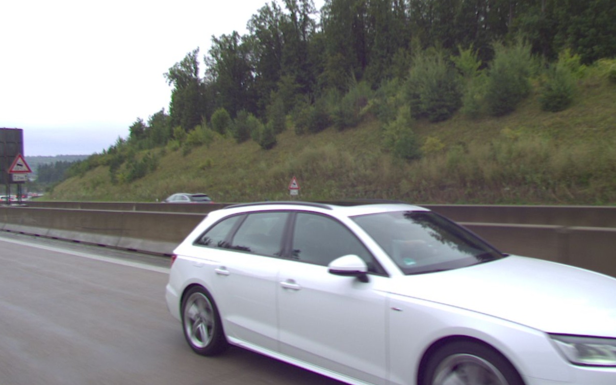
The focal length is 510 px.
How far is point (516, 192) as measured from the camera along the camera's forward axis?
2961 centimetres

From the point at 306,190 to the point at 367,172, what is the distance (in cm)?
620

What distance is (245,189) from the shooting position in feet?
174

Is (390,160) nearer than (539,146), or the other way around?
(539,146)

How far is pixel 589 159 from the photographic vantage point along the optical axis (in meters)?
28.2

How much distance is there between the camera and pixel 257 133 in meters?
66.1

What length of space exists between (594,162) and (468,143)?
39.0ft

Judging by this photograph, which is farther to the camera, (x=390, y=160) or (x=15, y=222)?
(x=390, y=160)

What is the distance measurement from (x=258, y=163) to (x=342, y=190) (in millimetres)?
19316

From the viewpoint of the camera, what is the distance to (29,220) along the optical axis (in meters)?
20.9

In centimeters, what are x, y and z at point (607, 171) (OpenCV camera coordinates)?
(1664, -115, 2693)

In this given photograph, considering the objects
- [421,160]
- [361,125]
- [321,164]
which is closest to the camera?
[421,160]

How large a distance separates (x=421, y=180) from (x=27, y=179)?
24.4m

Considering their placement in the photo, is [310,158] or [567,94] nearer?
[567,94]

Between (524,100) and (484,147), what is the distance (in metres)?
9.35

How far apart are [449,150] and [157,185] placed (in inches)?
1708

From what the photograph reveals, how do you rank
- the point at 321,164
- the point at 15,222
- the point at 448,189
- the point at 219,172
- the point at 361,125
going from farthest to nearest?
the point at 219,172
the point at 361,125
the point at 321,164
the point at 448,189
the point at 15,222

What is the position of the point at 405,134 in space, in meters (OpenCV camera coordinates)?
(8.28, -4.78, 42.40)

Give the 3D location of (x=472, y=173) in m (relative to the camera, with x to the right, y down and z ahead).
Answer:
(10.71, -1.20, 32.17)

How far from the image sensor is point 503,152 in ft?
105

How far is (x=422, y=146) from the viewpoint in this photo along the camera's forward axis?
41.1 meters

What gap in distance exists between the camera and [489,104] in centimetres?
3950

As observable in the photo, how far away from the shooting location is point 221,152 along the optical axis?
7235 centimetres
